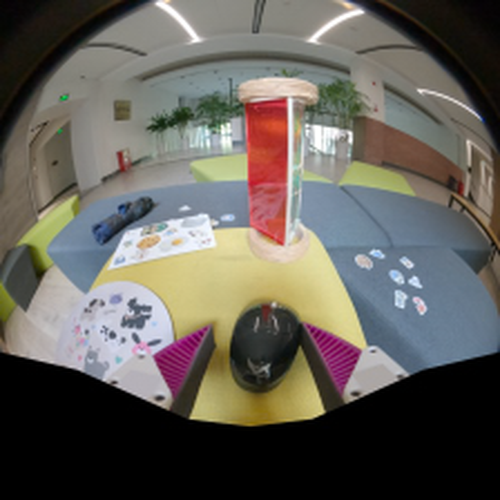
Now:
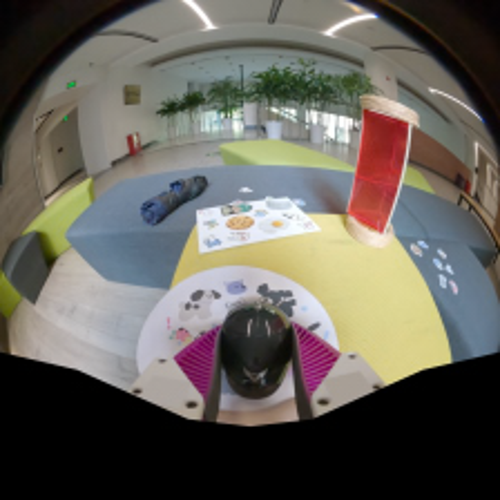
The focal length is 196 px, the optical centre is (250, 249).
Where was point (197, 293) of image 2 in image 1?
[93, 301]
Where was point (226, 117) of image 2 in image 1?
[214, 132]
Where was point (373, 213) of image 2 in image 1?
[272, 221]
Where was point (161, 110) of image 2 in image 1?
[151, 126]
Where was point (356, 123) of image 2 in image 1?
[342, 133]
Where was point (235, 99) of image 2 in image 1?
[223, 114]
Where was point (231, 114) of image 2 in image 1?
[219, 130]
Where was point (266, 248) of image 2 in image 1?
[154, 266]
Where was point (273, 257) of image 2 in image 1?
[155, 275]
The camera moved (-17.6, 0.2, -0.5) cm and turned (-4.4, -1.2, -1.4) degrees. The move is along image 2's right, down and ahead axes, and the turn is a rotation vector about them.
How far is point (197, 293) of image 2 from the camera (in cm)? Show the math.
Same point in image 1: (93, 301)
Lens distortion: too large to triangulate
Depth ≈ 23.7 cm
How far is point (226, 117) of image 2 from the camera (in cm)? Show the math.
Same point in image 1: (214, 132)
Lens distortion: too large to triangulate
Depth ≈ 477.3 cm
